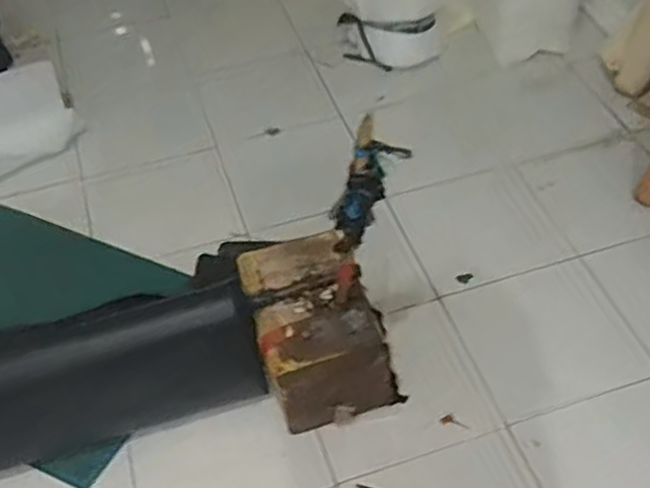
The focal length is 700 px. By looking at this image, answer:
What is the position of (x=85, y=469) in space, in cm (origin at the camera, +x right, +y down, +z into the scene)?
(-51.1, 48.9, 149.9)

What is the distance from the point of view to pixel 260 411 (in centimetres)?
153.2

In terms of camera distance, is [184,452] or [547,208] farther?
[547,208]

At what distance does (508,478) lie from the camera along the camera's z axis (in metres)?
1.421

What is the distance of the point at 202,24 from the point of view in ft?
8.940

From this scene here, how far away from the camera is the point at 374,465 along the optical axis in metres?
1.442

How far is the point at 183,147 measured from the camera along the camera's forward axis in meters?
2.172

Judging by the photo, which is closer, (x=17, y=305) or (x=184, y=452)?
(x=184, y=452)

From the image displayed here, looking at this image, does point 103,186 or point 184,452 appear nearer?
point 184,452

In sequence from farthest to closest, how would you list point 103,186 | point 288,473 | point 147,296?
point 103,186, point 147,296, point 288,473

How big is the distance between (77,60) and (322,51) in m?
0.812

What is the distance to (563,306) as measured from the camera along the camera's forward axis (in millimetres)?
1726

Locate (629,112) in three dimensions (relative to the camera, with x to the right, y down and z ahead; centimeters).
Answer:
(95.7, -40.2, 220.8)

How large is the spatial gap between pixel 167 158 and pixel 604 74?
1.397m

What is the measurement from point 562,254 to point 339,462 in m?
0.848

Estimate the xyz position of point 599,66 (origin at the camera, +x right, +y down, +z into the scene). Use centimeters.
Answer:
(89.8, -56.2, 233.2)

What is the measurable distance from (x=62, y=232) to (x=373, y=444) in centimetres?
104.2

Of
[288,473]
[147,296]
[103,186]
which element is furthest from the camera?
[103,186]

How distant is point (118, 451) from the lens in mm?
1512

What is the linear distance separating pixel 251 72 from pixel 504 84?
0.851 meters

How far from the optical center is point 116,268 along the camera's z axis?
1911 millimetres

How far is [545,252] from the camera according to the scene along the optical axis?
1.861m

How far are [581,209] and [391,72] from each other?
0.754 meters
